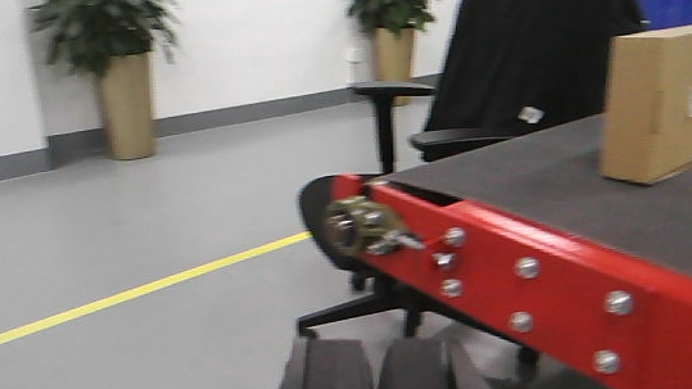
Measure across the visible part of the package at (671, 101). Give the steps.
Real size: about 17.8 cm
Endpoints: (663, 179), (680, 27)
Size in the image = sqrt((680 - 663)^2 + (179 - 27)^2) = 153 px
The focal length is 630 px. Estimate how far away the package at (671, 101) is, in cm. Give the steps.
Distance from the camera = focal length * real size / size in the image = 630 * 17.8 / 153 = 73.3 cm
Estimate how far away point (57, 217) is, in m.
2.720
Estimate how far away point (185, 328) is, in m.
1.904
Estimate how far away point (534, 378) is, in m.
1.677
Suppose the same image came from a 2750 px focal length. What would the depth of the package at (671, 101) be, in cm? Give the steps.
Distance from the camera = focal length * real size / size in the image = 2750 * 17.8 / 153 = 319.9 cm
